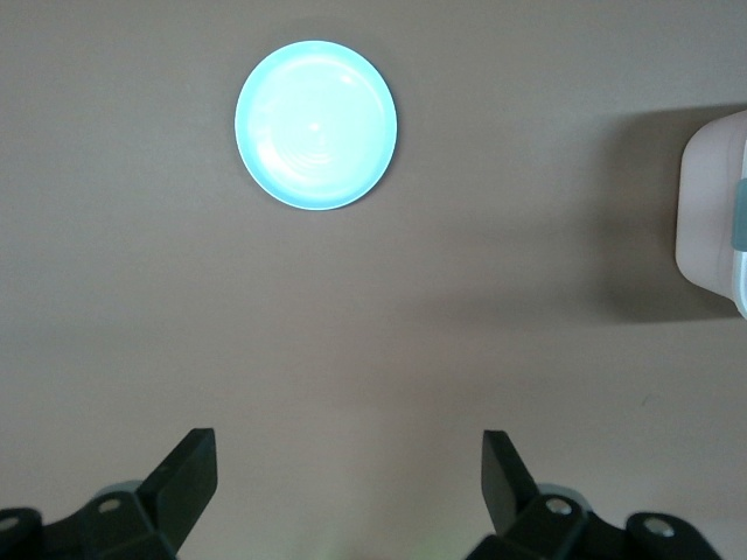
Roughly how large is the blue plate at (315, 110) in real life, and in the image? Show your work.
Physical size: about 18.5 cm
Edges: (315, 41), (315, 209)
Apparent size = 209 - 41 = 168 px
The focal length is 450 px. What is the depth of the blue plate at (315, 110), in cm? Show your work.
Depth = focal length * physical size / apparent size = 450 * 18.5 / 168 = 49.6 cm
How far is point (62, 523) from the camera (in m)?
0.105
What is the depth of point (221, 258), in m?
0.566
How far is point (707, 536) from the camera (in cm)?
63.7
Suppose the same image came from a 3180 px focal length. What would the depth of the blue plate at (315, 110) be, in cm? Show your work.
Depth = focal length * physical size / apparent size = 3180 * 18.5 / 168 = 350.2 cm
